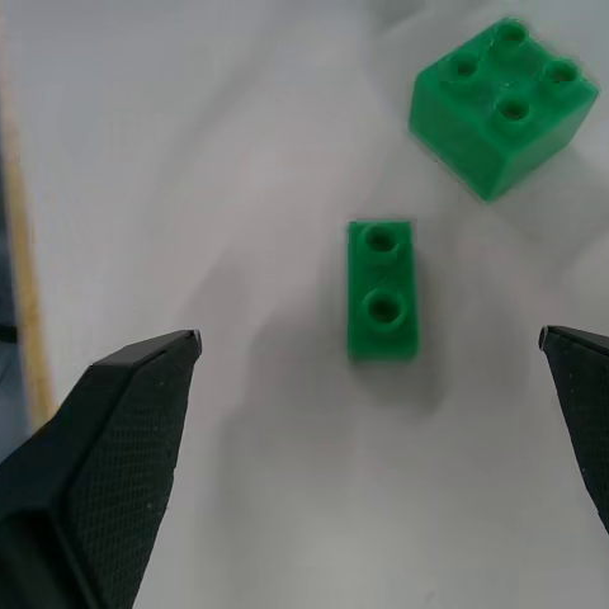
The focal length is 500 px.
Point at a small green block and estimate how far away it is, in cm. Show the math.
Position in the image: (501, 104)
Edge pixels: (450, 53), (551, 155)
Size in pixels = sqrt((551 - 450)**2 + (155 - 53)**2) = 144 px
Actual size ~ 3.7 cm
Distance = focal length * actual size / size in pixels = 500 * 3.7 / 144 = 12.8 cm
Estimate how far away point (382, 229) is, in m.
0.119
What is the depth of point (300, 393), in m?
0.116
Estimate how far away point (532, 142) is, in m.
0.118
